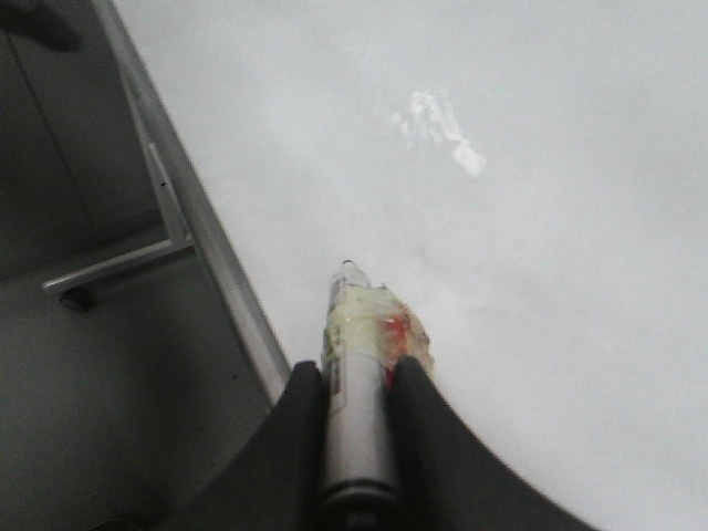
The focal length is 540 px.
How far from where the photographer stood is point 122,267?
50.72 inches

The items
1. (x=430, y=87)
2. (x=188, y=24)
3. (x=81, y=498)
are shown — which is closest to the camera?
(x=430, y=87)

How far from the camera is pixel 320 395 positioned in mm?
97

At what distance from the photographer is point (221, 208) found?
34.3 centimetres

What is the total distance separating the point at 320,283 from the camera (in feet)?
0.939

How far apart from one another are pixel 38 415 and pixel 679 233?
4.284ft

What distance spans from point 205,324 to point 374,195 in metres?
1.127

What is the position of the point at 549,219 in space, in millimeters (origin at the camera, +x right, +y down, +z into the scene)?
(77, -14, 218)

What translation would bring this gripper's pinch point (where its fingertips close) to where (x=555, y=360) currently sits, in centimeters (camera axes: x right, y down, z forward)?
(7.5, 0.9, 9.2)

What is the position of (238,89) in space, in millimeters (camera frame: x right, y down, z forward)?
(-77, -106, 350)

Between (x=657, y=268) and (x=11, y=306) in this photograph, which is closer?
(x=657, y=268)

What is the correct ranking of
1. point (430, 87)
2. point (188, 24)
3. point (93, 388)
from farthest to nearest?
1. point (93, 388)
2. point (188, 24)
3. point (430, 87)

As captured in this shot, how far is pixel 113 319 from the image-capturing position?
130.0cm

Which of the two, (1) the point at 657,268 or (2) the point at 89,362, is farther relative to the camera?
(2) the point at 89,362

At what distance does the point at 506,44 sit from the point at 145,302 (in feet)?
4.115

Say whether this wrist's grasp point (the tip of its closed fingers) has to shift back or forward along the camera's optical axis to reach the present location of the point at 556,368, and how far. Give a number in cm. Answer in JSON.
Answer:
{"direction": "forward", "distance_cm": 9.2}

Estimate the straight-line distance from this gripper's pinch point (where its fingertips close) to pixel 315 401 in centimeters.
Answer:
2.5

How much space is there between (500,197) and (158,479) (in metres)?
1.110

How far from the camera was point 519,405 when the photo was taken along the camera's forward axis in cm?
21.6

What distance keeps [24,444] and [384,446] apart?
51.25 inches

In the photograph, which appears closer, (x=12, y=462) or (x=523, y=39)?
(x=523, y=39)

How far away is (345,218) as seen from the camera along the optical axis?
0.921ft

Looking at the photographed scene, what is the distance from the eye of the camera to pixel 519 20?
23.7cm

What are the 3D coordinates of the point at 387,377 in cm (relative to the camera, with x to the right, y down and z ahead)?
(0.6, 2.5, 11.0)

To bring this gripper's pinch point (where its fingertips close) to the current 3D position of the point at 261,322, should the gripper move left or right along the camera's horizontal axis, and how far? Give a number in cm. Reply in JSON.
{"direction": "left", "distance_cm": 5.6}

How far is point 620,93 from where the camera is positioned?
0.208 m

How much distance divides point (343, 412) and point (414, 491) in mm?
21
